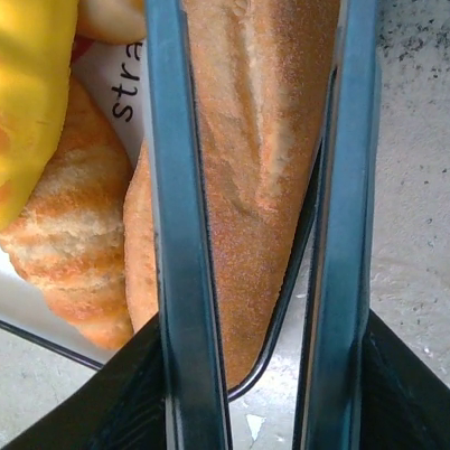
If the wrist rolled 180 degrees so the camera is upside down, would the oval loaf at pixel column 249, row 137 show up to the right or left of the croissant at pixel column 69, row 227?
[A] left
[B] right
[A] left
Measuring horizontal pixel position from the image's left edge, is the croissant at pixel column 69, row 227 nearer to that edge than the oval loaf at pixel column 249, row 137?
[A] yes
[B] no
[A] yes
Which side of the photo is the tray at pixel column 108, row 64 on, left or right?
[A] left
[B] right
[A] left
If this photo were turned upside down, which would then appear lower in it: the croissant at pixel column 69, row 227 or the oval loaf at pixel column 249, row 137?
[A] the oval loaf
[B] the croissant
[A] the oval loaf
